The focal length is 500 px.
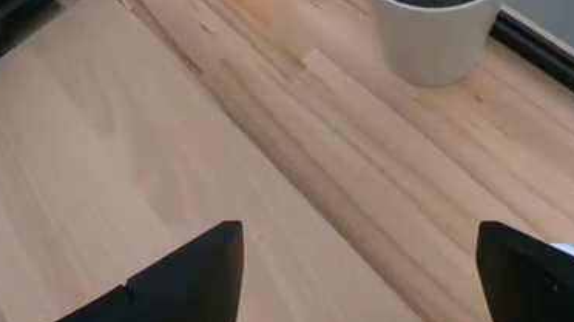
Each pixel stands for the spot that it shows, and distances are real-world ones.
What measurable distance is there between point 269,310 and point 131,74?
21.2cm

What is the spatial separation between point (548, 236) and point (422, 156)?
0.130 meters

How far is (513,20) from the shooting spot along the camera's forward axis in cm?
49.2

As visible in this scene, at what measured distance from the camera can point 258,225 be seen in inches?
12.48

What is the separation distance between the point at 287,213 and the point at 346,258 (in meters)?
0.047

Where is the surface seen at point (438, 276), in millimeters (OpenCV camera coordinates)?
(130, 99, 423)

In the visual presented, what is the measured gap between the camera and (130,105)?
380 mm

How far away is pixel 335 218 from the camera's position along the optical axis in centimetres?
46.6

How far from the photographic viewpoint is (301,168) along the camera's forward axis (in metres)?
0.495

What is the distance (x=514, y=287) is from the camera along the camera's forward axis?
88mm

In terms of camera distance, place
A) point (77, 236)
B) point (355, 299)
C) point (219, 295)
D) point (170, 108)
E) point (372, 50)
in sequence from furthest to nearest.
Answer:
point (372, 50) → point (170, 108) → point (77, 236) → point (355, 299) → point (219, 295)

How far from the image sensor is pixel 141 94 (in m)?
0.382

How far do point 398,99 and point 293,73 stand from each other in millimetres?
118

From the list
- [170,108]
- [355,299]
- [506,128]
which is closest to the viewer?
[355,299]

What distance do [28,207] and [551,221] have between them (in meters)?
0.415

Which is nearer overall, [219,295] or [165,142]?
[219,295]

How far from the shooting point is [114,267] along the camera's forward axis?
1.081 ft

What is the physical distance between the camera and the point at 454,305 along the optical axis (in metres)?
0.410

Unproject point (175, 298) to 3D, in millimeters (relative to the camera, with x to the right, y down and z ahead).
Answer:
(-15, 19, 71)

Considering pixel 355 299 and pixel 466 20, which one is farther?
pixel 466 20

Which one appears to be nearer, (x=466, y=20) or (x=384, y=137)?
(x=466, y=20)

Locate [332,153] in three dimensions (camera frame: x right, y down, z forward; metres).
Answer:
(0.046, -0.008, 0.493)

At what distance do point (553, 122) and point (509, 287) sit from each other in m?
0.424
